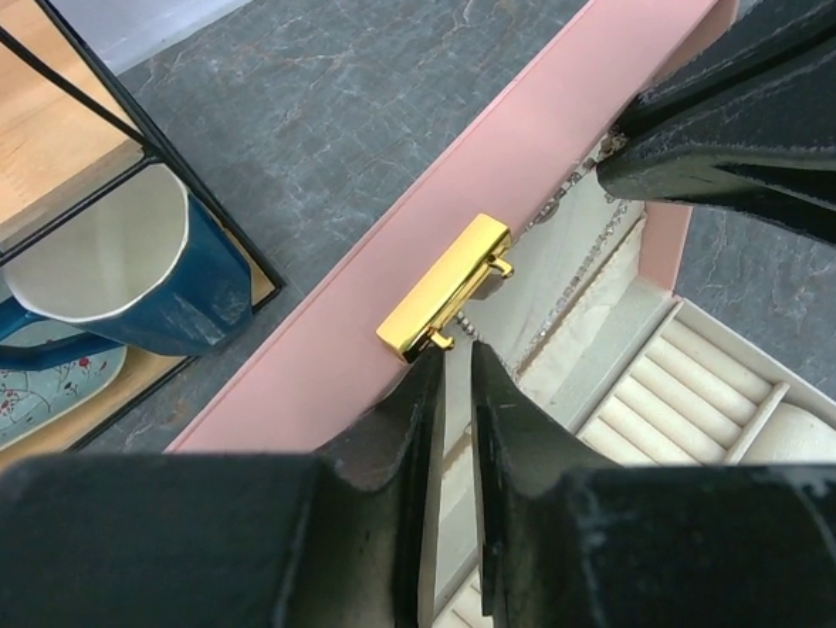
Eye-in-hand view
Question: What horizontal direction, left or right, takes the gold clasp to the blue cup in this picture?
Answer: left

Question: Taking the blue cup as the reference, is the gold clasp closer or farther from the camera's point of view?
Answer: closer

